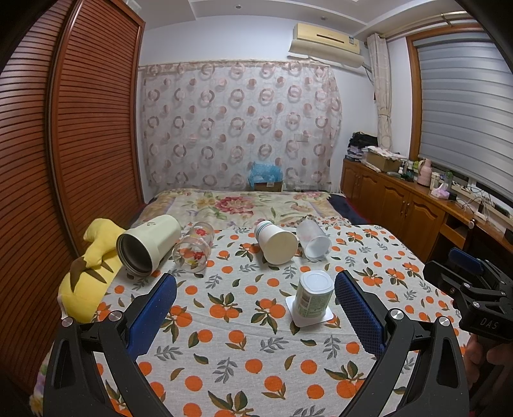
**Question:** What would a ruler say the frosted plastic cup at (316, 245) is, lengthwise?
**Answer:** 9.2 centimeters

